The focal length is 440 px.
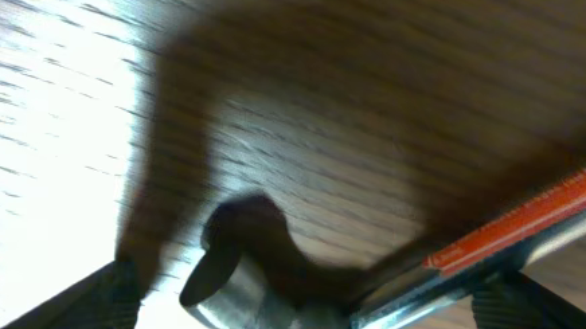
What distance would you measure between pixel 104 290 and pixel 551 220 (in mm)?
84

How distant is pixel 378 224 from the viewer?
3.59 inches

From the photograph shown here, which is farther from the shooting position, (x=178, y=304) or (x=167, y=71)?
(x=178, y=304)

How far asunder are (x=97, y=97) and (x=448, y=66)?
6.3cm

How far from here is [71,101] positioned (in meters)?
0.079

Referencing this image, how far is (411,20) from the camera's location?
0.230 feet

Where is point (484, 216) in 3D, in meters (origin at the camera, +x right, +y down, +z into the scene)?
(0.039, 0.011, 0.089)

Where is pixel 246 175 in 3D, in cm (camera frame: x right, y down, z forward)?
(-0.9, 0.2, 8.6)

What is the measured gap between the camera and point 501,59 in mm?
73

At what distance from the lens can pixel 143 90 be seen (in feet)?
0.255

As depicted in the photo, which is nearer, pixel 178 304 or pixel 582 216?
pixel 582 216

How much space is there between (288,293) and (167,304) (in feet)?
0.093

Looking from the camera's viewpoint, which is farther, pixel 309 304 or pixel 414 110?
pixel 309 304

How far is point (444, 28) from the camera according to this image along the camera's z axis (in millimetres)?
71

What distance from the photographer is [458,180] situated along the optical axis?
0.279 ft

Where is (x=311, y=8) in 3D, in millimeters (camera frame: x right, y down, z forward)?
(3, -26, 70)

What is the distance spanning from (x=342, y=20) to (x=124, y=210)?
0.189 feet

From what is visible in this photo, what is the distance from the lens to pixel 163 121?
8.1cm

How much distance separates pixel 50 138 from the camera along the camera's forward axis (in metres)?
0.083

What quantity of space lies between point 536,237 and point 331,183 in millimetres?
40
